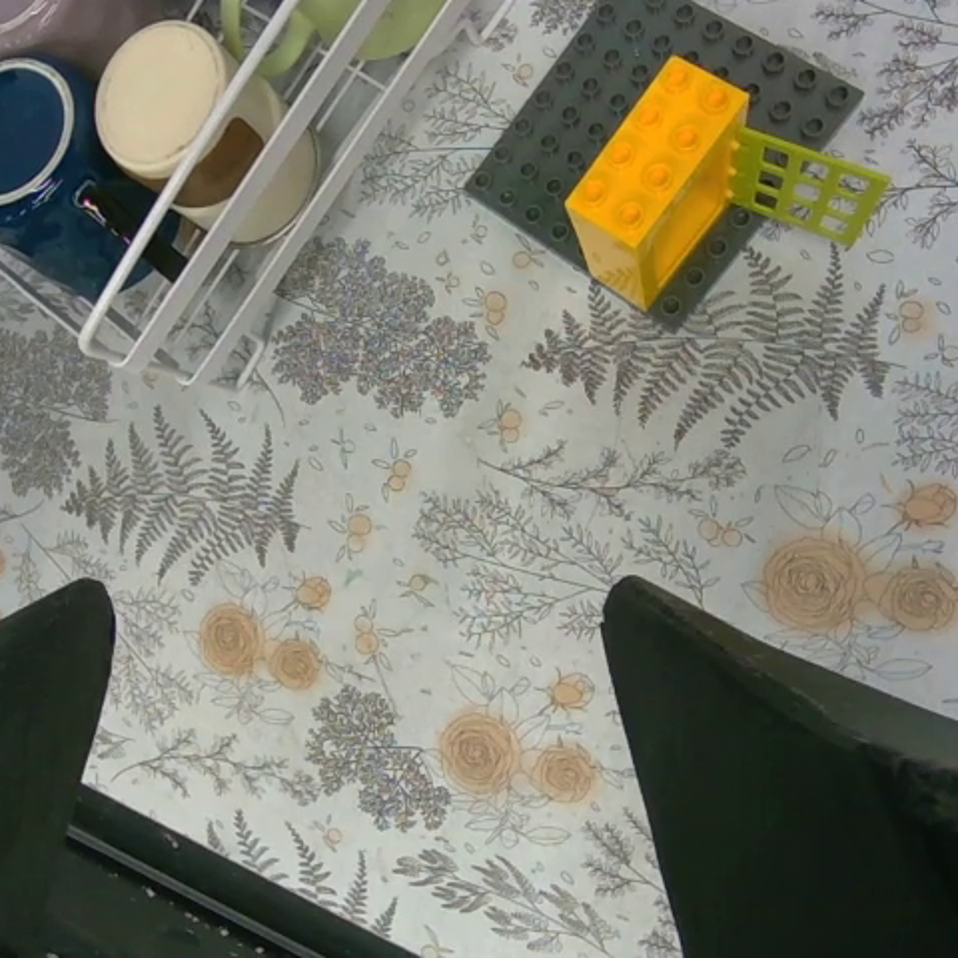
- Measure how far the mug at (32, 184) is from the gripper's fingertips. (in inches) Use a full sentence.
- From the fingertips, the distance to the mug at (32, 184) comes to 11.8 inches.
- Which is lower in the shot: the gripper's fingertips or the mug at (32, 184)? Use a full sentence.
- In the shot, the gripper's fingertips appear lower than the mug at (32, 184).
